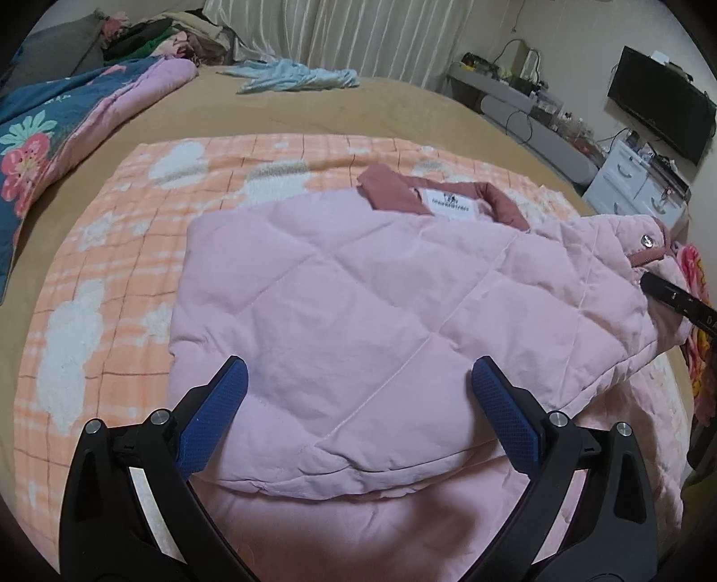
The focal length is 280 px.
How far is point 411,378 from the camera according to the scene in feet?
0.38

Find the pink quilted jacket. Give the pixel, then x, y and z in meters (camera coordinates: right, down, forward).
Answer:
(359,304), at (0.001, 0.010, 0.137)

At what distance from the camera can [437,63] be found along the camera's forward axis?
6.210 ft

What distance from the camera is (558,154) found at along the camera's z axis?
1.20 m

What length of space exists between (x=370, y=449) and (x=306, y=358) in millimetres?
48

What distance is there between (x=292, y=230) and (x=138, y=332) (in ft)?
0.49

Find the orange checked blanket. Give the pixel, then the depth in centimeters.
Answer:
[134, 224], 22.8 centimeters

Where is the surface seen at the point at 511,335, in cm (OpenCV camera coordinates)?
(8.1, 2.7, 12.8)

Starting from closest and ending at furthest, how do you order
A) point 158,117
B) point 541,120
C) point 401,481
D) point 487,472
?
point 401,481, point 487,472, point 158,117, point 541,120

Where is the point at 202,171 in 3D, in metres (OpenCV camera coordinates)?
(-0.207, -0.152, 0.304)

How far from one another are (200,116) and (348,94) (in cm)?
47.8

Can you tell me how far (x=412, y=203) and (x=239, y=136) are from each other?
1.084 ft

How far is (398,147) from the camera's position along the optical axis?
43.7cm

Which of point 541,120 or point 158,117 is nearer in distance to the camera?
point 158,117

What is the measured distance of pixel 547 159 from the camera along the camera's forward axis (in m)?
1.28

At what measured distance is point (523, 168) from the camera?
634 millimetres

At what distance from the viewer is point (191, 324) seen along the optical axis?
123 mm

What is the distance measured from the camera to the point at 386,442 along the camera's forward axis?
0.320ft

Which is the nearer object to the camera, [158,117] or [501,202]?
[501,202]
